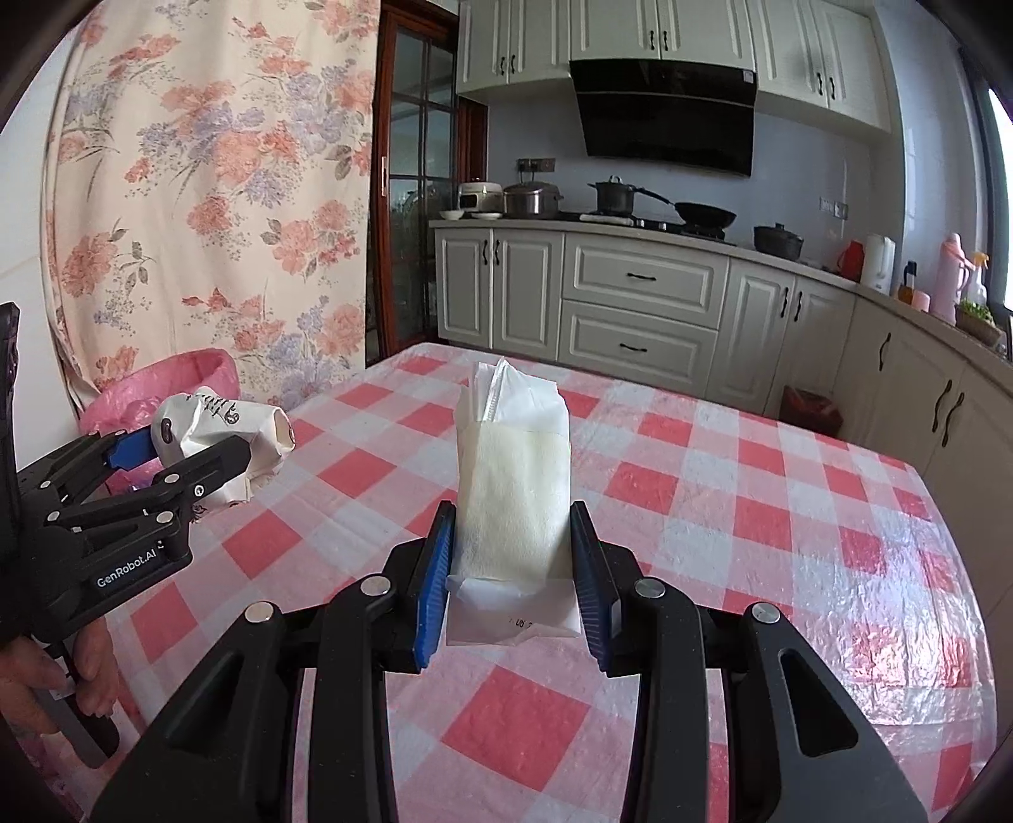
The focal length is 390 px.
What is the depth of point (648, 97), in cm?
131.7
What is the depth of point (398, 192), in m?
1.881
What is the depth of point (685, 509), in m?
0.292
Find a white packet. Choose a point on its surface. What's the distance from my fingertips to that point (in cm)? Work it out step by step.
Where the fingertips would meet: pixel (512, 525), depth ~ 12.9 cm
White packet: pixel (511, 575), depth ~ 10.0 cm
Forward = object depth - fingertip depth = 10.0 - 12.9 = -2.9 cm
Right of the fingertips ~ 0.0 cm
Down from the fingertips ~ 0.6 cm
Straight-line distance = sqrt(forward**2 + right**2 + down**2) = sqrt((-2.9)**2 + 0.0**2 + 0.6**2) = 3.0 cm
